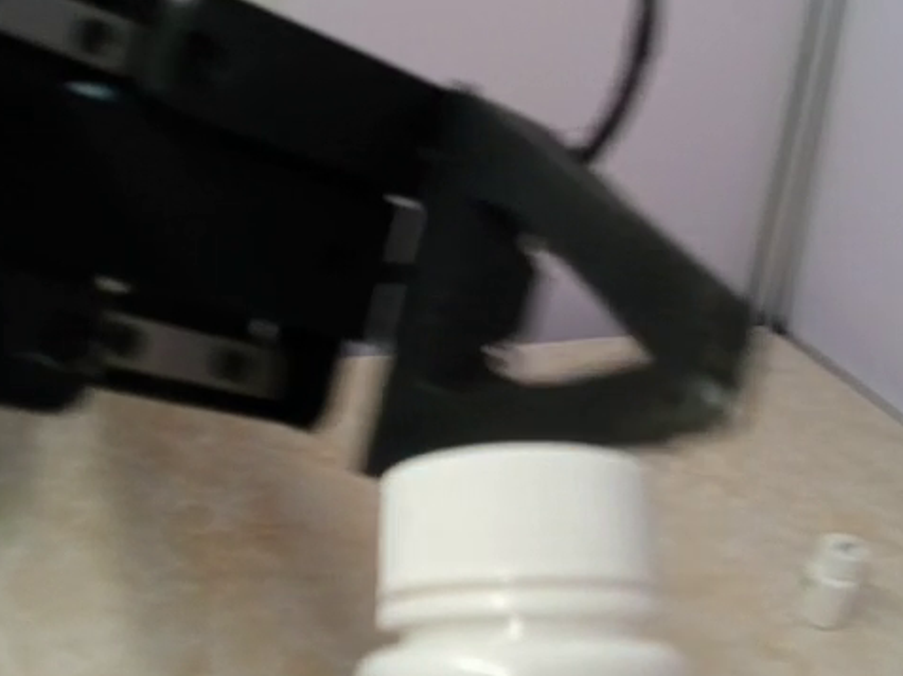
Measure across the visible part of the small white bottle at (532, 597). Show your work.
Real span ≈ 2.6 cm
Endpoints: (379, 597), (655, 597)
Span in the image = 655 − 379 = 276 px
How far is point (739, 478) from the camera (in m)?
0.66
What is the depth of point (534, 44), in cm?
76.5
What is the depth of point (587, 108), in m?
0.81
